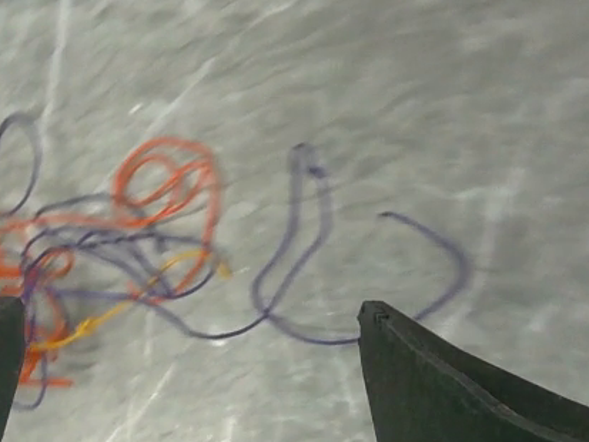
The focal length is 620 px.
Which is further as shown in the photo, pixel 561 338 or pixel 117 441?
pixel 117 441

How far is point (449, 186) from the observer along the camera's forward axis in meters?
0.299

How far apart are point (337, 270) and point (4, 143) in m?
0.189

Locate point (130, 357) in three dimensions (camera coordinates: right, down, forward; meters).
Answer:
(-0.086, 0.071, 0.315)

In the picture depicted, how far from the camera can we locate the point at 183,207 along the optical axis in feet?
1.018

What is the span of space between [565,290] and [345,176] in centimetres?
11.1

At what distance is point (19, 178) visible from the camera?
31.8 cm

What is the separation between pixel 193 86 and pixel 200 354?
13.6cm

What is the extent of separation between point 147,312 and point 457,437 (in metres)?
0.244

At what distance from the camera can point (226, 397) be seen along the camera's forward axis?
311 mm

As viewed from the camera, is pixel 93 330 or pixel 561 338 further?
pixel 93 330

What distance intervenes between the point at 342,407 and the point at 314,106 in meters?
0.147

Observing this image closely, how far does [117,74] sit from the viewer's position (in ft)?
1.021

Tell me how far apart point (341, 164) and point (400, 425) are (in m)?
0.196

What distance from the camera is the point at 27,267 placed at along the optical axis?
0.319 metres

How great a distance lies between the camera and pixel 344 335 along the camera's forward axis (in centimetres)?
30.5

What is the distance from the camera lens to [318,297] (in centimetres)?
30.6

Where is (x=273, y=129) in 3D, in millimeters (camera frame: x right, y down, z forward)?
(-11, -45, 305)

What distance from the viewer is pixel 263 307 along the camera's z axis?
0.308 meters

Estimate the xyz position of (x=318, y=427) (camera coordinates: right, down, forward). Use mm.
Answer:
(11, 102, 308)
